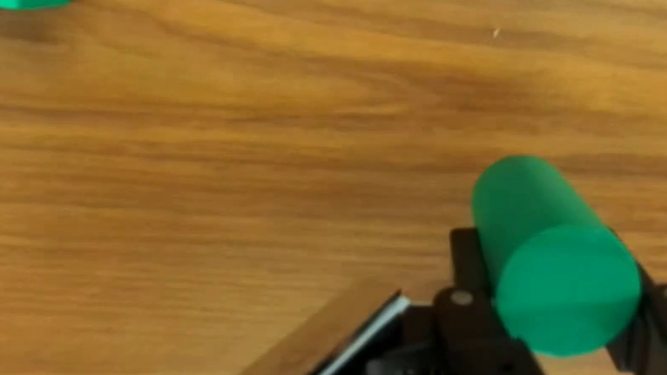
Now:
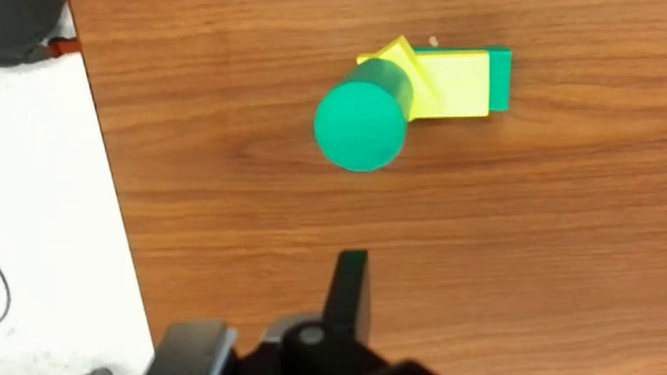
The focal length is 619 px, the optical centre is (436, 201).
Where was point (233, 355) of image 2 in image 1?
on the gripper
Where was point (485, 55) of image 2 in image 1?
out of view
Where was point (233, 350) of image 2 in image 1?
on the gripper
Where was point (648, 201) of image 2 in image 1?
[329, 212]
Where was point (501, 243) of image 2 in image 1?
[89, 252]
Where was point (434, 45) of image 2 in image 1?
out of view
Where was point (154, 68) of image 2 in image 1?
out of view
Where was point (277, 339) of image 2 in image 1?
on the gripper
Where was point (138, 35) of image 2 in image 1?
out of view
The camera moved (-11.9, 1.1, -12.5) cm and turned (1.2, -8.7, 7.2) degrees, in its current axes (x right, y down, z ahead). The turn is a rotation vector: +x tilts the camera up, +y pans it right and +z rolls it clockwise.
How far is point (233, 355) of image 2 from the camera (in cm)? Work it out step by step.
In image 1: it moves with the camera, so can't triangulate
Depth ≈ 11.0 cm
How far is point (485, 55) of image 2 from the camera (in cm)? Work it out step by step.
In image 1: out of view, so can't triangulate
Depth ≈ 27.1 cm
